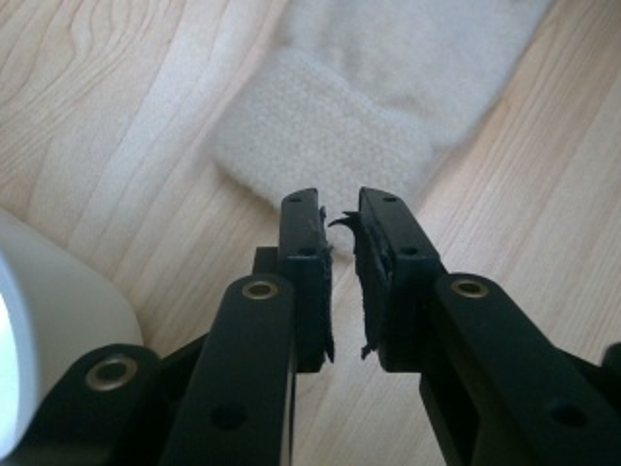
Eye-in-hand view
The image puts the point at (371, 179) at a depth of six inches.
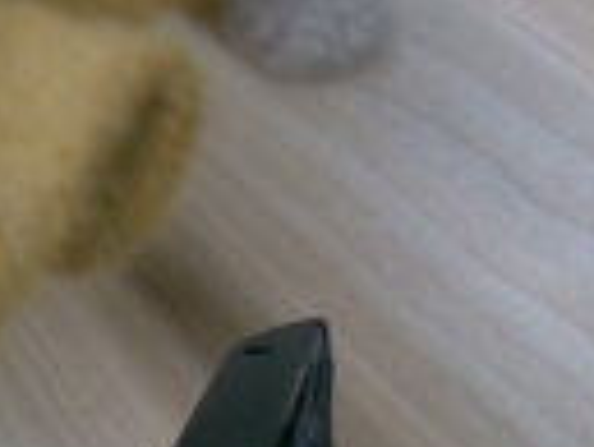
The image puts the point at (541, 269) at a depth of seven inches.
